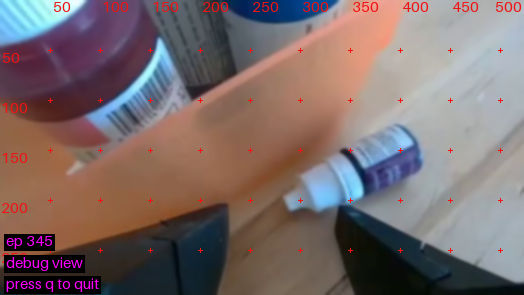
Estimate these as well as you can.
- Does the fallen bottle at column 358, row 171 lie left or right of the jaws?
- right
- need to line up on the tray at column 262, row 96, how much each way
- left by 0.4 inches, up by 1.7 inches
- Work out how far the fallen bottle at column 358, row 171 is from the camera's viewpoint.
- 4.0 inches
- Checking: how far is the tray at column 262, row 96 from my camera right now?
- 2.9 inches
